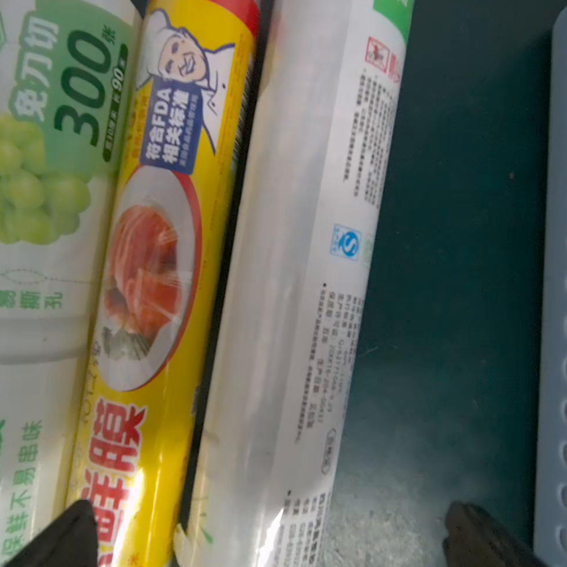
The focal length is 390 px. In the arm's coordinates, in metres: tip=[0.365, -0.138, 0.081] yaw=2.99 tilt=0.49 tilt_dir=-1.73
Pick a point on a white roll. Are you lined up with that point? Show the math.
White roll: pixel (249, 545)
Going straight down, the gripper lands at: (277, 486)
Error right in the image ≈ -0.009 m
Error up in the image ≈ -0.016 m
Image right, in the arm's axes = (cos(yaw), sin(yaw)) = (cos(2.99), sin(2.99)) = (-0.989, 0.151)
Image up, in the arm's axes = (-sin(yaw), cos(yaw)) = (-0.151, -0.989)
Move = error right · image right + error up · image up = -0.009 · (-0.989, 0.151) + (-0.016) · (-0.151, -0.989) = (0.011, 0.014) m
Goal = tip + move = (0.365, -0.138) + (0.011, 0.014) = (0.376, -0.124) m
Length of the move = √(0.011² + 0.014²) = 0.018 m
Lined up (within 0.02 m)? 0.018 < 0.02, so yes
